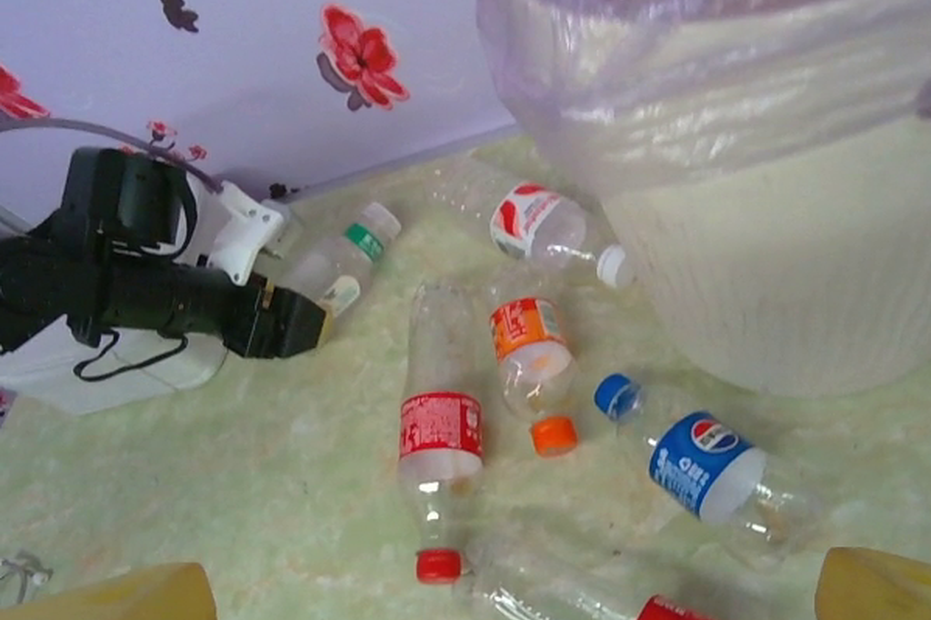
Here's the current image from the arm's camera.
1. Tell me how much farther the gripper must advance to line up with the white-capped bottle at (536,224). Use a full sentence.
Projected onto the approach axis, the distance from the fingertips to the white-capped bottle at (536,224) comes to 16.4 inches.
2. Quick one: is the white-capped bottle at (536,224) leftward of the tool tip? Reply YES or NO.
NO.
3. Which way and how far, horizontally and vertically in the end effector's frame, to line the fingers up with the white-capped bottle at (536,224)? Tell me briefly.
It's 1.0 inches to the right and 1.6 inches down.
